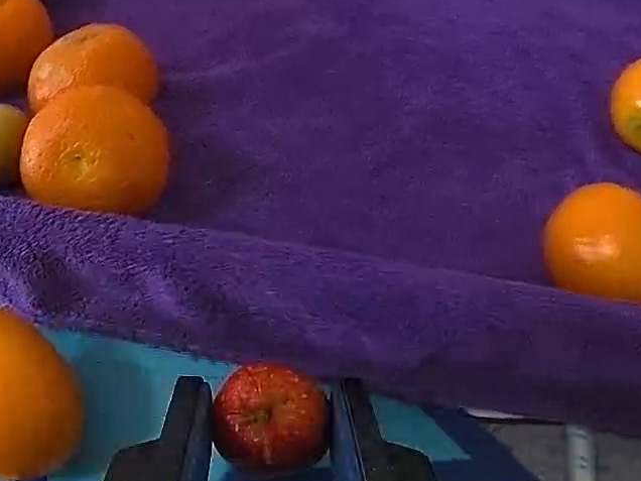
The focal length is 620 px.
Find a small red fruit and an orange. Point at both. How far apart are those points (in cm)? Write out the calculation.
Small red fruit: pixel (271, 414), depth ≈ 10.6 cm
Orange: pixel (608, 241), depth ≈ 12.7 cm
Gap across the image ≈ 8.3 cm
Depth gap = 12.7 - 10.6 = 2.1 cm
Total distance = √(gap across the image² + depth gap²) = √(8.3² + 2.1²) = 8.6 cm
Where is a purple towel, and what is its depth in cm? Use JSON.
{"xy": [389, 73], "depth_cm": 20.2}
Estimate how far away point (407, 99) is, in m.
0.19
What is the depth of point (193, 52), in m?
0.22
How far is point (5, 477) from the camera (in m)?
0.12
